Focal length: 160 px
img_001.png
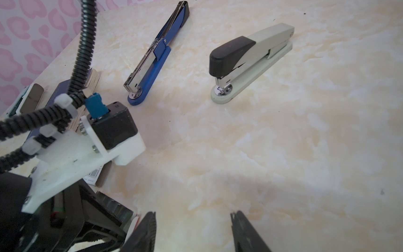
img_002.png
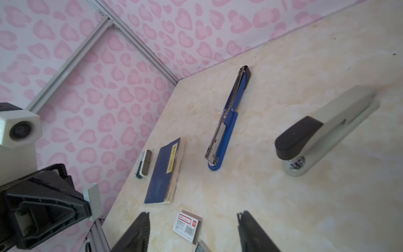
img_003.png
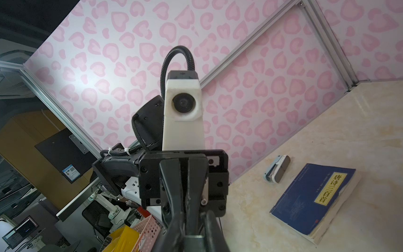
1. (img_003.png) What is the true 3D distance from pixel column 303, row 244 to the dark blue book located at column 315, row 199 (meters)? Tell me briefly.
Just about 0.102 m.
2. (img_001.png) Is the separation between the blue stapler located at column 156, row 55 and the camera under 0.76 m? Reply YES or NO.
YES
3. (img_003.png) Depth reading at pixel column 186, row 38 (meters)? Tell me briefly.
Roughly 0.656 m from the viewpoint.
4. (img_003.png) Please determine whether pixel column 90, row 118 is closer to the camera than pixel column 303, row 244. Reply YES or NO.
NO
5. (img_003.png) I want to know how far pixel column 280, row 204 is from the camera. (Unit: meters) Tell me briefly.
0.445 m from the camera.
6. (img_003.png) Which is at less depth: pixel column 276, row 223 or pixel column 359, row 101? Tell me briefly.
Looks like pixel column 276, row 223.
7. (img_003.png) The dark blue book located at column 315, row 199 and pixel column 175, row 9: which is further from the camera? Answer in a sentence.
Pixel column 175, row 9 is the more distant one.
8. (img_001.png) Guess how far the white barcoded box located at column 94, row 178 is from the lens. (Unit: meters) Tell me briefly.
Close to 0.221 m.
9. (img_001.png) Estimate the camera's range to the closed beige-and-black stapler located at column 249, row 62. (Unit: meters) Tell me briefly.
0.234 m from the camera.
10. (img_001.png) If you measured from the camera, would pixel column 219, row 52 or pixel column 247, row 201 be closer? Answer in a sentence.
Pixel column 247, row 201 is the nearer one.
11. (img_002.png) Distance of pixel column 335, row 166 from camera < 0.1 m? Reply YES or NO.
NO
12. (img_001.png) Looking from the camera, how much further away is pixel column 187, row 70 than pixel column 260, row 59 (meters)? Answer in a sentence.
Pixel column 187, row 70 sits 0.045 m further back.
